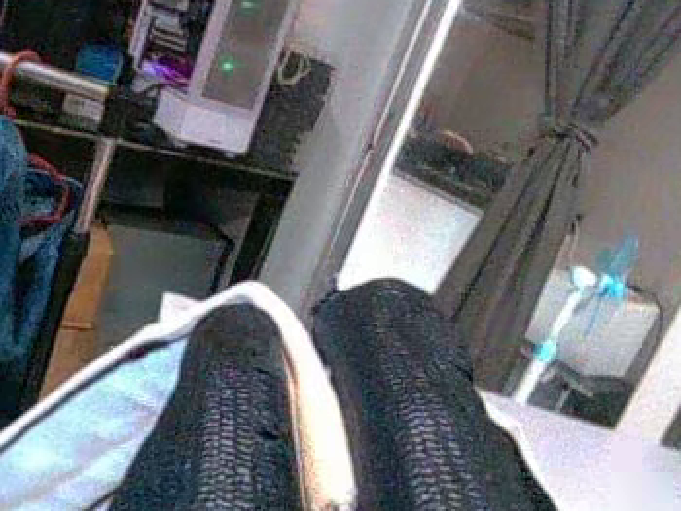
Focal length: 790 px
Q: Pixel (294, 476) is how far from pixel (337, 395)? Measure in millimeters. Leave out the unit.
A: 15
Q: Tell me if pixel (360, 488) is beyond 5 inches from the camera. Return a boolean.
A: false
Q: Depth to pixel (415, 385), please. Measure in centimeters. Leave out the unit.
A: 7.5
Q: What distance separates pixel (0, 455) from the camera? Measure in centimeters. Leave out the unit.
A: 13.4
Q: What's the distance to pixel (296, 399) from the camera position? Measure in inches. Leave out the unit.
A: 3.1
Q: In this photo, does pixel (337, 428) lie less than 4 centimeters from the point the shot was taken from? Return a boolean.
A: false
